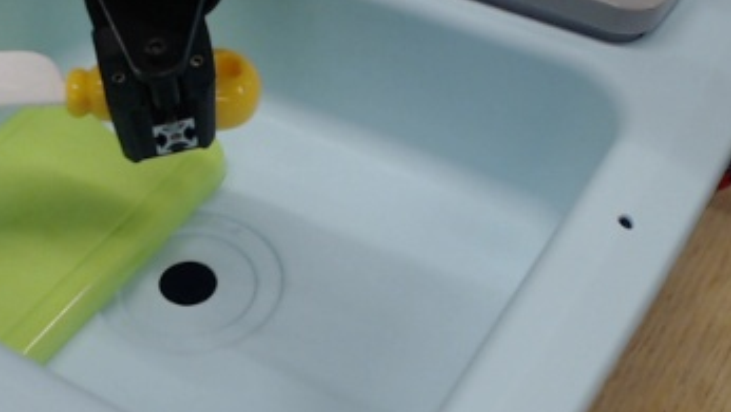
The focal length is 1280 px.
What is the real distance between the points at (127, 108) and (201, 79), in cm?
2.0
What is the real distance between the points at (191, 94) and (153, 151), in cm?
3.2
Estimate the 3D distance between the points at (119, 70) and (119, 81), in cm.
0.4
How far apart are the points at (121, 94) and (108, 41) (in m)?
0.01
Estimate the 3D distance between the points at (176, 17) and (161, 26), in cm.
0.4
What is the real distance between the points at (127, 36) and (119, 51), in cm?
1.8
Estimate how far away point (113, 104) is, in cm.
32.5
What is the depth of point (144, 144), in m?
0.35
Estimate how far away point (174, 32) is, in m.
0.30
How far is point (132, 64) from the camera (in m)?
0.31
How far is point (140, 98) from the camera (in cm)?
32.4
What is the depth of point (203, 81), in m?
0.33
